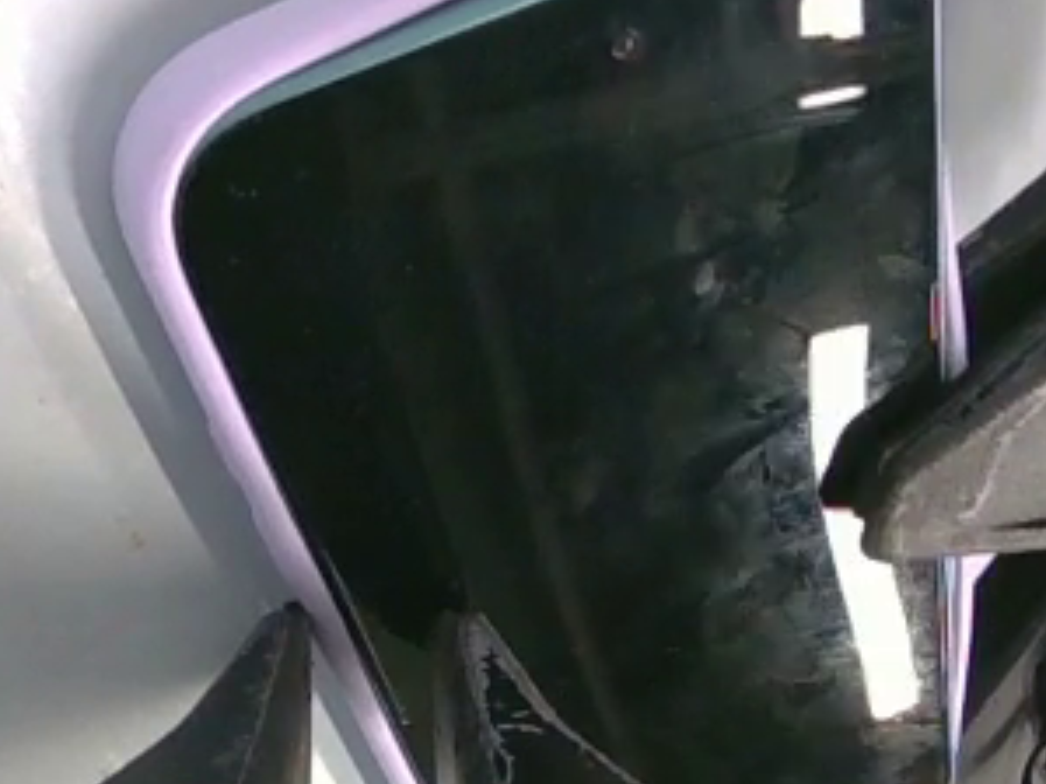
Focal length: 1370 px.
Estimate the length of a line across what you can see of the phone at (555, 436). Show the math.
Real span ≈ 7.9 cm
Endpoints: (277, 558), (957, 261)
Apparent span = √((957 − 277)² + (558 − 261)²) = 742 px
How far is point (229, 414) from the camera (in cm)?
12.5
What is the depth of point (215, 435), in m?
0.13
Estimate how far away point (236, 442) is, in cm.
12.8
